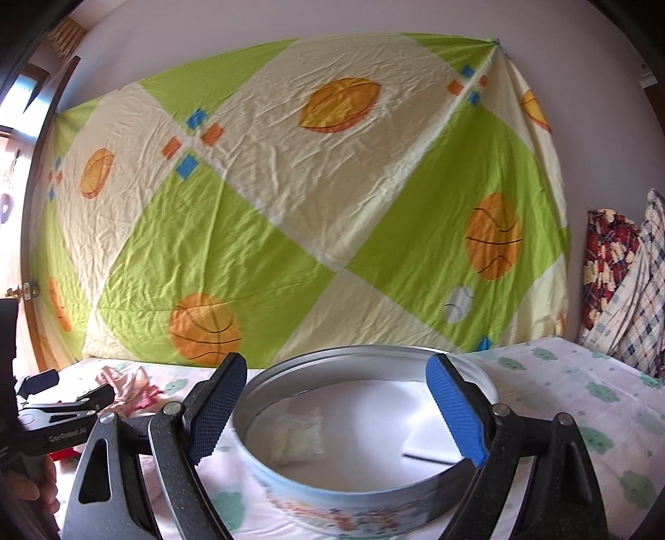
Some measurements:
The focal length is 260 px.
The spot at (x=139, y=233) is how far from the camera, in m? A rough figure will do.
0.37 m.
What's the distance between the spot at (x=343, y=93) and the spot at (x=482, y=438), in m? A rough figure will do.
0.49 m.
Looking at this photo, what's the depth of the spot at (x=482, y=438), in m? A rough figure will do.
0.06 m.
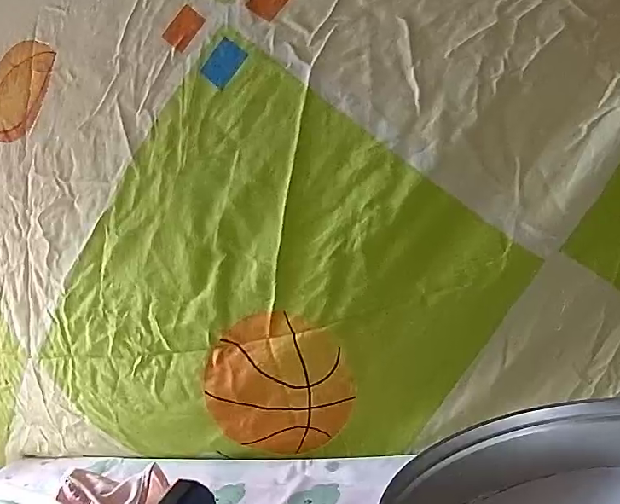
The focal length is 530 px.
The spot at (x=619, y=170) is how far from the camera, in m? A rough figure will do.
0.36 m.
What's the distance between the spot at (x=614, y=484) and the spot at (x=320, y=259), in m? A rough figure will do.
0.29 m.
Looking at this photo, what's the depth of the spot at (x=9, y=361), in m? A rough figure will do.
0.58 m.
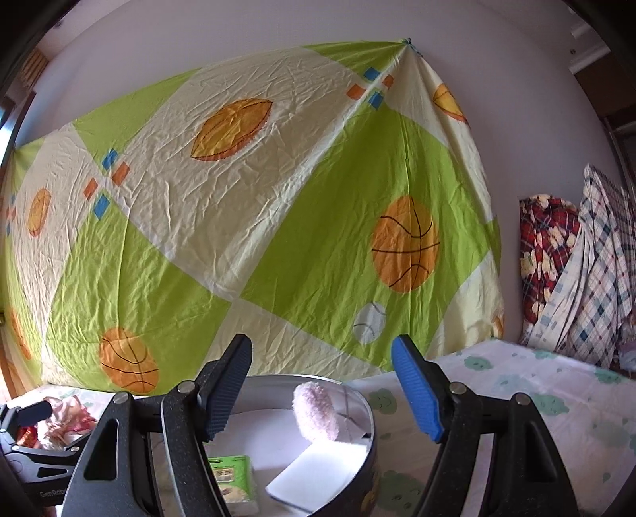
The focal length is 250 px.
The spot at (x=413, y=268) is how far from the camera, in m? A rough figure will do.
0.41 m.
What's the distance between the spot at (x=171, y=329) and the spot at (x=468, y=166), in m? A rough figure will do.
0.63 m.
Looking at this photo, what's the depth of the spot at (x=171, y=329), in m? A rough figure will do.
0.34 m.
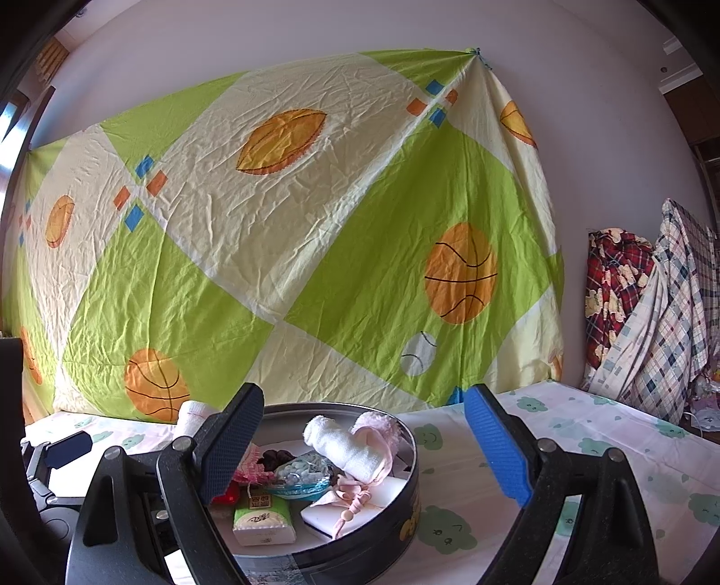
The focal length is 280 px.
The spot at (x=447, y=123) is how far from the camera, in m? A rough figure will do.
0.41 m.
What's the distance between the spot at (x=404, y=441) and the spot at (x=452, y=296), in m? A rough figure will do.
0.25 m.
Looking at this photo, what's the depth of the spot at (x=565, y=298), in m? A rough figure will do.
0.46 m.
